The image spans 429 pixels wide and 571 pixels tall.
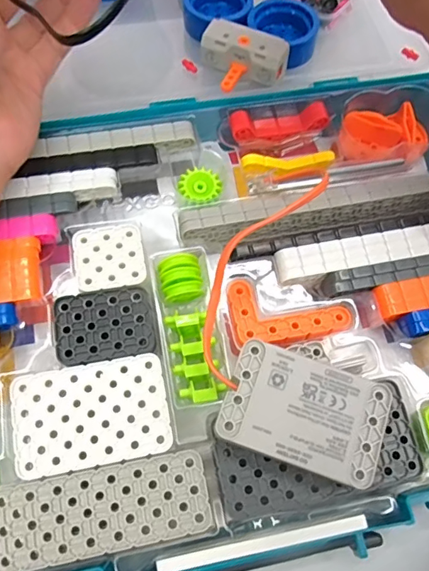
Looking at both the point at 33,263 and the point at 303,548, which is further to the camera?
the point at 33,263

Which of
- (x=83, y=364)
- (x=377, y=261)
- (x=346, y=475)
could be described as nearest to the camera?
(x=346, y=475)

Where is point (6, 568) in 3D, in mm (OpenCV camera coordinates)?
(-94, 128, 217)

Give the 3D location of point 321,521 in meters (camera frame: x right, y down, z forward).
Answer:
(0.052, 0.115, 0.232)

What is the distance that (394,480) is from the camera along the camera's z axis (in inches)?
9.32

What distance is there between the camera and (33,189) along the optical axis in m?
0.28

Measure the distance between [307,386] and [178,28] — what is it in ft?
0.90

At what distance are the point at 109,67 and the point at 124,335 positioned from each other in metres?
0.21

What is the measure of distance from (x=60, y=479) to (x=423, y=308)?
21.0 centimetres

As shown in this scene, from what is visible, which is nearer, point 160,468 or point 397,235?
point 160,468

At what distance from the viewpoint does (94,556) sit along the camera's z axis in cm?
22.0

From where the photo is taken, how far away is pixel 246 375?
0.764 ft

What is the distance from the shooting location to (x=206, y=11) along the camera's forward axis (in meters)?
0.36

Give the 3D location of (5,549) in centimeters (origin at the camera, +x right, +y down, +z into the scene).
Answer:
(-9.6, 12.1, 22.0)

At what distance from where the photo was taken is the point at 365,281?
0.27 m

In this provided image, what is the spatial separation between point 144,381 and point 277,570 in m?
0.12

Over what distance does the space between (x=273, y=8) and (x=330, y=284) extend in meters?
0.20

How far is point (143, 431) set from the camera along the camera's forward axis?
242 millimetres

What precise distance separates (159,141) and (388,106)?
16.4 cm

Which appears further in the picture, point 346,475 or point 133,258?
point 133,258

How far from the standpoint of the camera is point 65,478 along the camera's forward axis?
23.1cm

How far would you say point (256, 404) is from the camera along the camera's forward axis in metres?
0.23

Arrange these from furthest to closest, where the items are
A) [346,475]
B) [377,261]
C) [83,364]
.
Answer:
[377,261]
[83,364]
[346,475]
